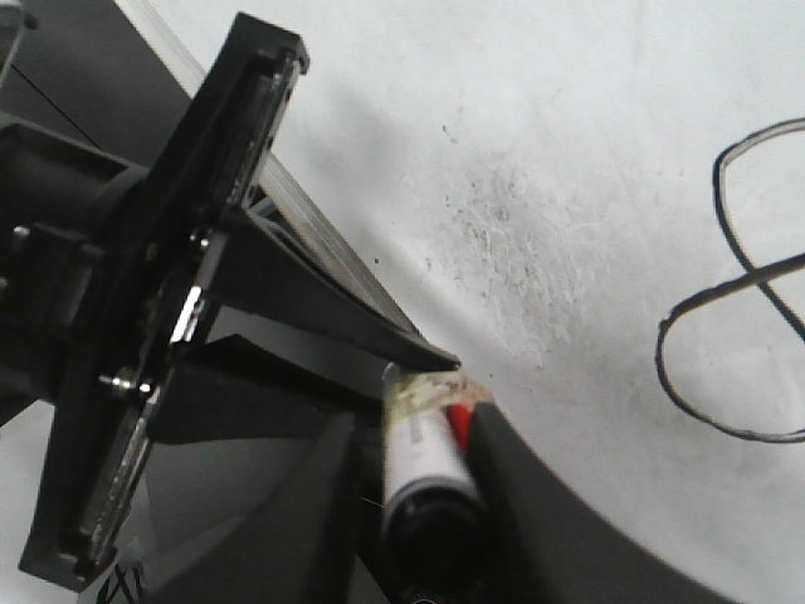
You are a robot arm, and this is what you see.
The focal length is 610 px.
How far would my fingertips travel in a straight line to get to the marker, in mm? Answer in JSON.
Answer: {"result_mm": 36}
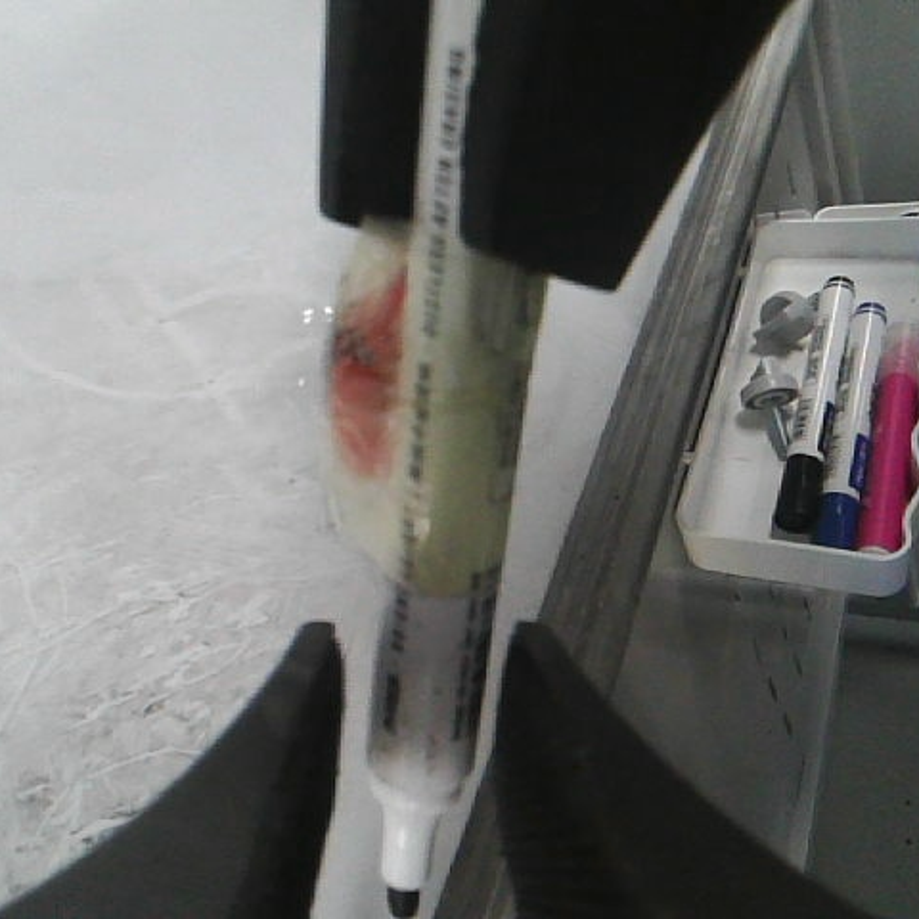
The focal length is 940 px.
How far would my fingertips travel in a straight line to get to the marker at pixel (864, 349), in mm? Answer in JSON.
Answer: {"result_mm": 394}
